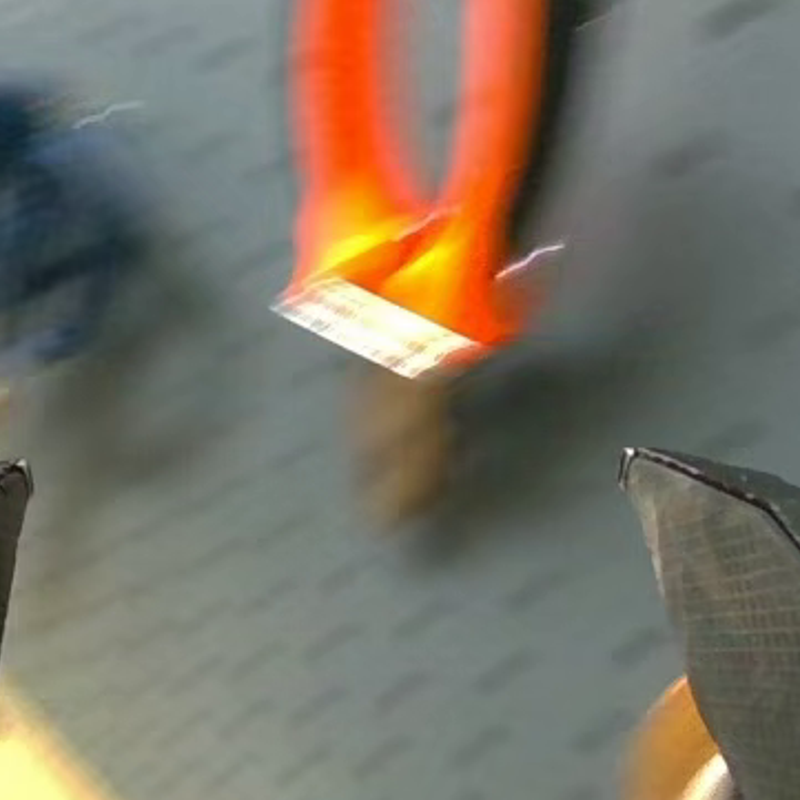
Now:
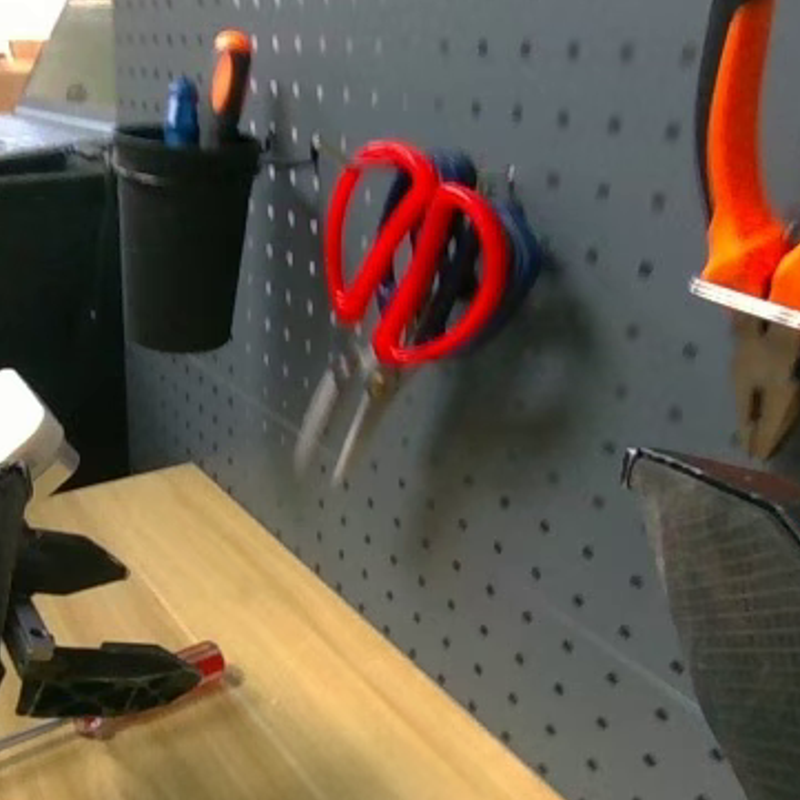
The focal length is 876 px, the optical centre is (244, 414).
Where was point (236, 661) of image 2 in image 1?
out of view
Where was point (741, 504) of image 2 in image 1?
on the gripper
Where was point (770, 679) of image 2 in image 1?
on the gripper
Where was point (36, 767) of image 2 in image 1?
out of view
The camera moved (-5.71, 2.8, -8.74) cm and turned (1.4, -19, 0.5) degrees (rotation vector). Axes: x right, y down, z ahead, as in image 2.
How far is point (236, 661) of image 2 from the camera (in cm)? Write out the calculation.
In image 1: out of view, so can't triangulate
Estimated depth ≈ 48.3 cm
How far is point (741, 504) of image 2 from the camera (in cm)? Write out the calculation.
In image 1: it moves with the camera, so can't triangulate
Estimated depth ≈ 8.3 cm
